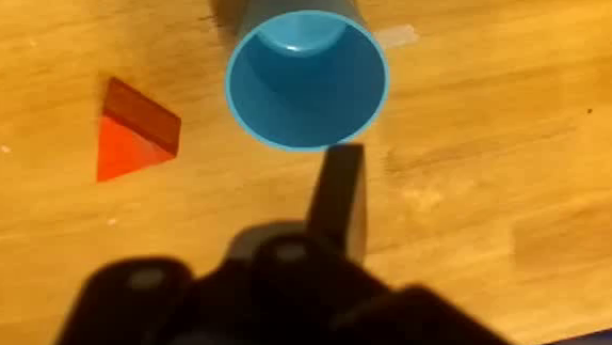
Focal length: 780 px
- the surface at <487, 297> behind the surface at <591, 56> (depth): 12.0 cm
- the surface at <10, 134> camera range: 50.2 cm
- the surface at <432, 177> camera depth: 53.7 cm
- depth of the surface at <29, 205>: 53.3 cm
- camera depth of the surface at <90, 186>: 52.7 cm
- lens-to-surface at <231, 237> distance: 55.5 cm
